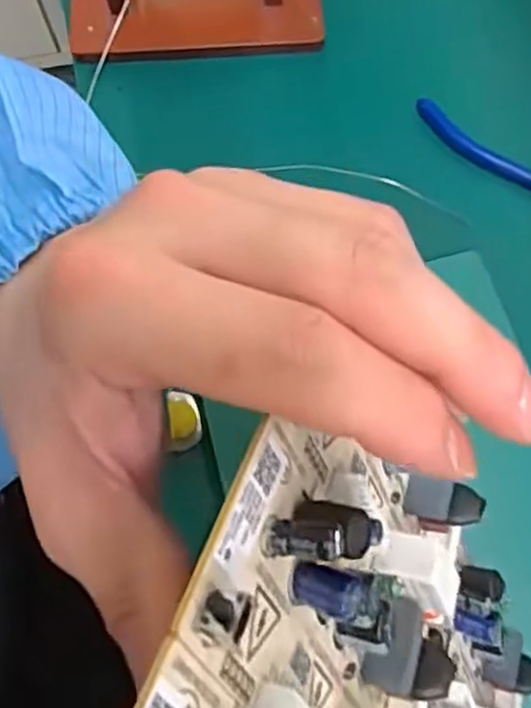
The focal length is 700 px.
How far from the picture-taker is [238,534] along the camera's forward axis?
0.130 metres

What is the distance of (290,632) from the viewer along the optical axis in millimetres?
149

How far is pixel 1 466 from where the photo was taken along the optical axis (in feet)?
1.392

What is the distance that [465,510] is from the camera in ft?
0.662

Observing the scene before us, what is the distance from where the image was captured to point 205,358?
0.417ft

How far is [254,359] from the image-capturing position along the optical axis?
0.414ft

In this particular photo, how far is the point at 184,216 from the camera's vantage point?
13.7 cm

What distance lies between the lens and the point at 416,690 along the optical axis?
0.585ft
